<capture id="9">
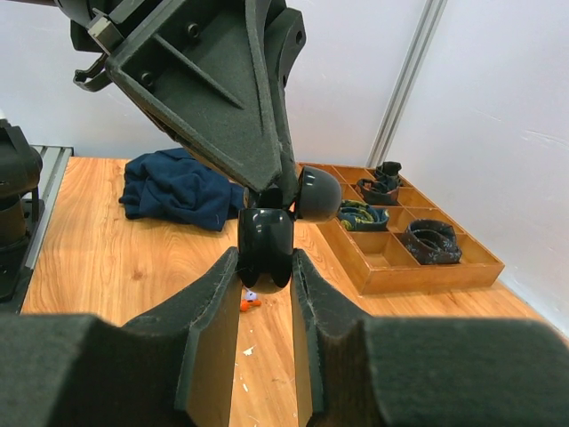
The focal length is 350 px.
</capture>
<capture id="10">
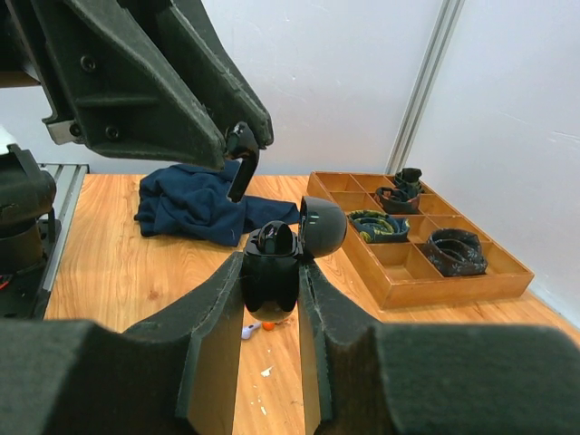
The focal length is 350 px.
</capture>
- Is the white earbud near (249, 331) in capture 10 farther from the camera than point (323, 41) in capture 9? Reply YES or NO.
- NO
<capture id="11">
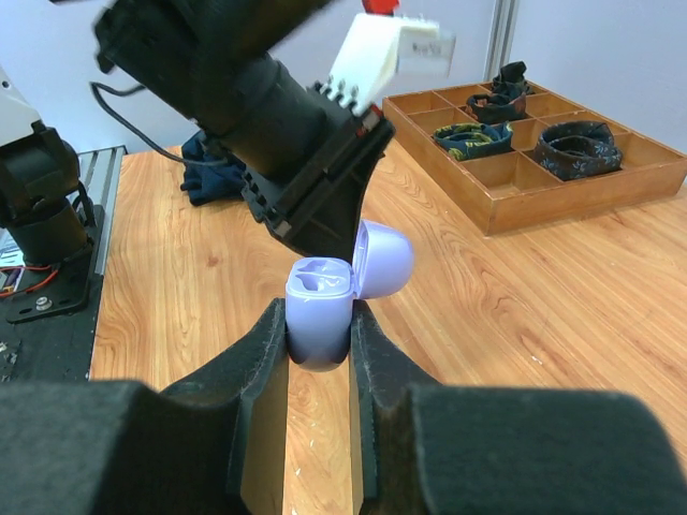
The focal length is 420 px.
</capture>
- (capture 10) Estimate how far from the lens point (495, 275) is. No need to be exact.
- 52cm
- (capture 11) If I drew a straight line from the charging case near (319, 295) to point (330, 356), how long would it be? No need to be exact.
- 2cm
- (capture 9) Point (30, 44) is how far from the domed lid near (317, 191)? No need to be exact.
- 69cm
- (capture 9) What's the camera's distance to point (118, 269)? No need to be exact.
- 44cm
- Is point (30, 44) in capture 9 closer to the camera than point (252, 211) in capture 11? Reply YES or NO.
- NO
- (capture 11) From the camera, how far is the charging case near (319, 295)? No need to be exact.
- 12cm
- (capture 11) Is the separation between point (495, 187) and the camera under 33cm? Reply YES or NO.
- NO
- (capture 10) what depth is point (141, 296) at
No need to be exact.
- 44cm
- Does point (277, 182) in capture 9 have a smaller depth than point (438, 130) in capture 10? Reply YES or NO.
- YES
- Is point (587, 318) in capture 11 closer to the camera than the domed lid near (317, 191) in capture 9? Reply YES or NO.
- NO
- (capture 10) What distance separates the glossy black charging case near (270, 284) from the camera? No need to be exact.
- 12cm
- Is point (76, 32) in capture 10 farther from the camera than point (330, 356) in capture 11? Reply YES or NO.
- YES
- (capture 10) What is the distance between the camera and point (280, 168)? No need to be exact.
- 84cm
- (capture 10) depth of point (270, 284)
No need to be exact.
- 12cm
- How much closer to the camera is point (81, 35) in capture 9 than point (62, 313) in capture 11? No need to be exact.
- 18cm
